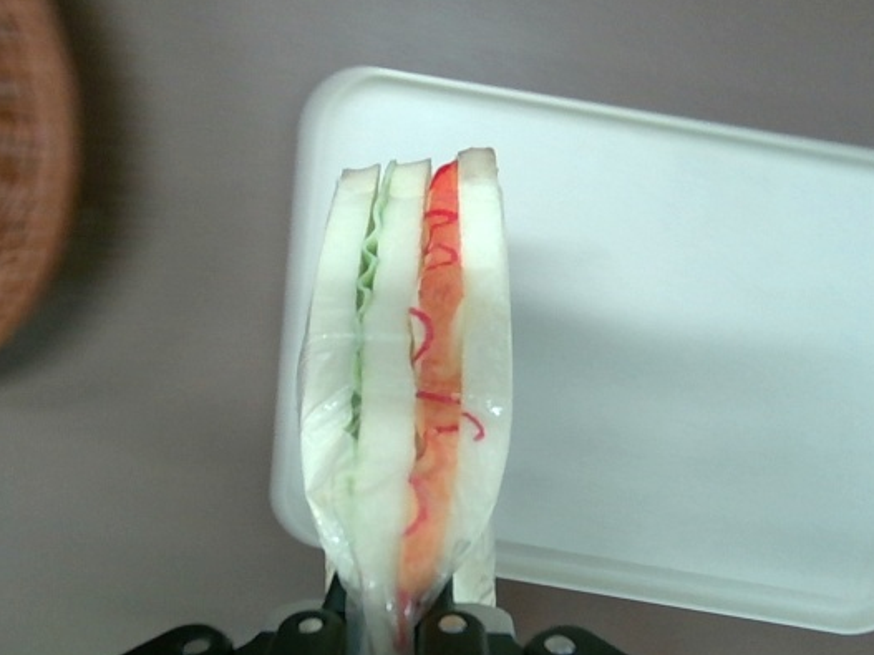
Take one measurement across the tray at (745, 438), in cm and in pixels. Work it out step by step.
Real size ≈ 27.5 cm
Edges: (588, 591), (666, 117)
Size in pixels = √((666 - 588)² + (591 - 117)²) = 480 px
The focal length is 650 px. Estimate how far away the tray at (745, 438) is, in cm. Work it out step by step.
Distance = focal length · real size / size in pixels = 650 · 27.5 / 480 = 37.2 cm
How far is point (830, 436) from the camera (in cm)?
35.9
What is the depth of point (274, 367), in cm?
36.7
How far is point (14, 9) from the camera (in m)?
0.265
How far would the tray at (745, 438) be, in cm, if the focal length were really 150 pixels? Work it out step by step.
Distance = focal length · real size / size in pixels = 150 · 27.5 / 480 = 8.6 cm
